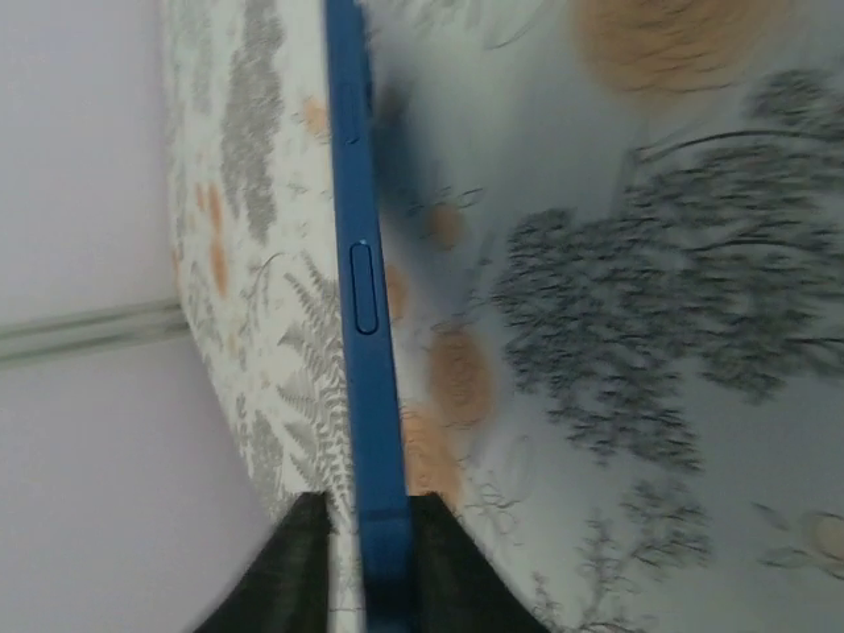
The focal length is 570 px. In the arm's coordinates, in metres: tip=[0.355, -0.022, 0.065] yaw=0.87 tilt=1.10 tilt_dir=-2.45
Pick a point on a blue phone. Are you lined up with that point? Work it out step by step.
Blue phone: at (369, 361)
Going straight down, the gripper lands at: (602, 444)
Gap right in the image ≈ 0.000 m
Gap up in the image ≈ 0.028 m
Image right, in the arm's axes = (cos(yaw), sin(yaw)) = (cos(0.87), sin(0.87)) = (0.645, 0.764)
Image up, in the arm's axes = (-sin(yaw), cos(yaw)) = (-0.764, 0.645)
Move = gap right * image right + gap up * image up = 0.000 * (0.645, 0.764) + 0.028 * (-0.764, 0.645) = (-0.021, 0.018) m
Goal = tip + move = (0.355, -0.022) + (-0.021, 0.018) = (0.334, -0.004) m
Length of the move = sqrt((-0.021)^2 + 0.018^2) = 0.028 m
Lined up (within 0.02 m)? 0.028 >= 0.02, so no
